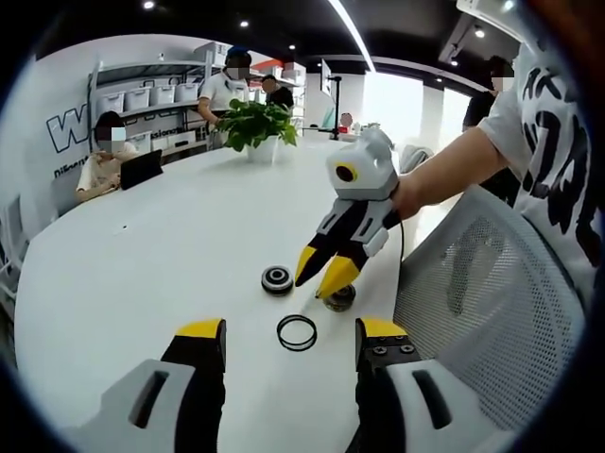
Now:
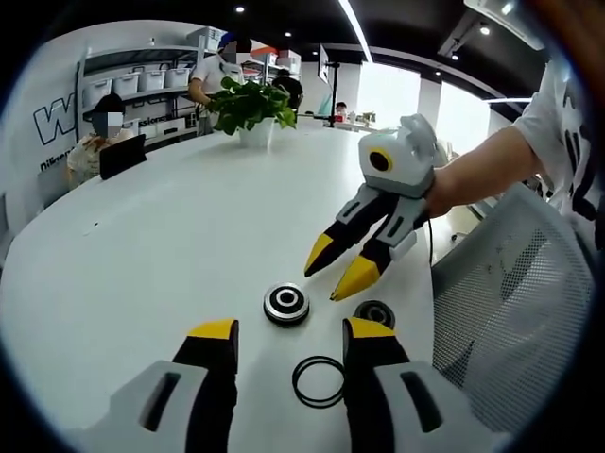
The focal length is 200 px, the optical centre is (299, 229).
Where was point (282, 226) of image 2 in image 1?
[280, 227]
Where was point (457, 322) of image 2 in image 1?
[420, 302]
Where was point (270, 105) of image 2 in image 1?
[274, 124]
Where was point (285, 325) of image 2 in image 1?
[275, 293]
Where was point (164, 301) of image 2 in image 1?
[187, 279]
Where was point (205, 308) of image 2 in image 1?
[219, 283]
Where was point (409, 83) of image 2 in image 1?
[412, 91]
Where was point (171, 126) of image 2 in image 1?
[182, 139]
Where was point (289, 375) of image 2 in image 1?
[275, 326]
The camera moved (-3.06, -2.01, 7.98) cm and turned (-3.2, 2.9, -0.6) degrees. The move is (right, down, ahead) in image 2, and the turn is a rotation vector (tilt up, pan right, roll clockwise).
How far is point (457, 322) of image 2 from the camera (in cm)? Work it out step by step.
Same point in image 1: (420, 302)
Lens distortion: too large to triangulate
Estimated depth ≈ 16.3 cm
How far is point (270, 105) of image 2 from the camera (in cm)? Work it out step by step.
Same point in image 1: (274, 124)
Lens distortion: too large to triangulate
Estimated depth ≈ 62.4 cm
